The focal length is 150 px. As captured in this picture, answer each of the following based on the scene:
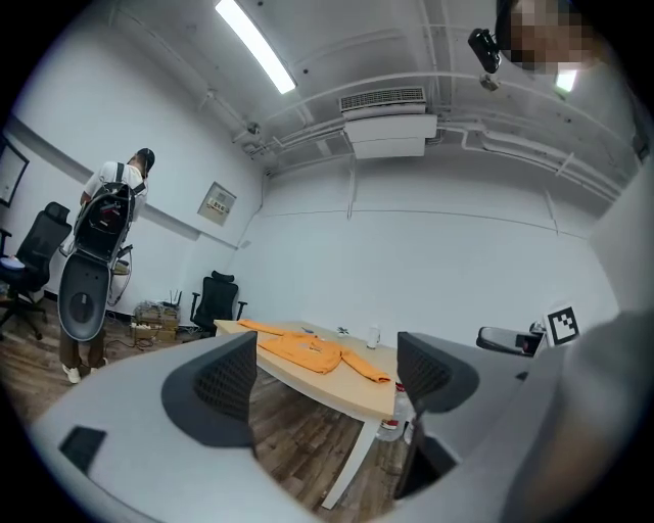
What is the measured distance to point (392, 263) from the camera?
57.03 inches

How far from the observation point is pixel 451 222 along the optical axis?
1.323 m

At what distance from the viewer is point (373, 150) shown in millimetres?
1613

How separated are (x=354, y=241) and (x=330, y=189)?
2.989 feet

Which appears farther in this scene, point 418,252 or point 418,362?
point 418,252

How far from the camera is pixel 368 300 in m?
1.432

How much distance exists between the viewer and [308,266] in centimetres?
181.0

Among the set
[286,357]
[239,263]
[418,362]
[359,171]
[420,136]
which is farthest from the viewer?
[239,263]

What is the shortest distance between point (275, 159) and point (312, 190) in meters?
0.982

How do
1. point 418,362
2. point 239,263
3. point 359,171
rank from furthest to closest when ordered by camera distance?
point 239,263
point 359,171
point 418,362

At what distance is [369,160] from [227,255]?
8.536 feet

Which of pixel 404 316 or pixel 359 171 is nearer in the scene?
pixel 404 316

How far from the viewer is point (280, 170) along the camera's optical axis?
2.465 metres

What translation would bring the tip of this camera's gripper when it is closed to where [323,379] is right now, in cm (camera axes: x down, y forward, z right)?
(40.3, 39.6, -3.4)

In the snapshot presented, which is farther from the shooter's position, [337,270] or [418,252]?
[337,270]

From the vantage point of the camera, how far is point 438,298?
1188mm

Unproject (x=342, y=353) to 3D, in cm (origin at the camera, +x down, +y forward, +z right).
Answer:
(53.0, 79.6, 7.1)

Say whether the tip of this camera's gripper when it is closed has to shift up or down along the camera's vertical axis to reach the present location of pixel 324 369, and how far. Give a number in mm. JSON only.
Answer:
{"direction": "down", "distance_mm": 401}

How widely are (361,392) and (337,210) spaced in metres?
1.817

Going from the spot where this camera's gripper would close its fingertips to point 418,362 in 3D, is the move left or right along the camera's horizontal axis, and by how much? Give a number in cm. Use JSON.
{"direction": "right", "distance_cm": 3.7}

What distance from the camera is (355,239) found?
168.0 centimetres

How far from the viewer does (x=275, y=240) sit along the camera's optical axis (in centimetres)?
216.0

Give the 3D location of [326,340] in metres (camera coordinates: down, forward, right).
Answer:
(0.598, 1.076, -0.028)

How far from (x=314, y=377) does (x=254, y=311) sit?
1.736m

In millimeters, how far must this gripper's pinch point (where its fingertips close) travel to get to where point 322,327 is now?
1551

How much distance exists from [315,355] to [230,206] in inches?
96.44

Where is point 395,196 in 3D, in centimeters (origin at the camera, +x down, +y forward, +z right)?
(-74.7, 164.4, 76.4)
